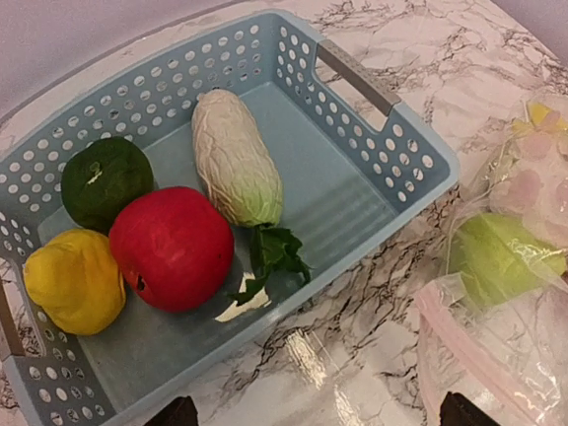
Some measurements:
Q: Would you agree or disagree that, from the camera's view, the red fruit at (170, 239) is not on the gripper's right?
A: agree
Q: With x increasing rightward, is the step dx from the image centre to the red fruit at (170, 239) positive?
A: no
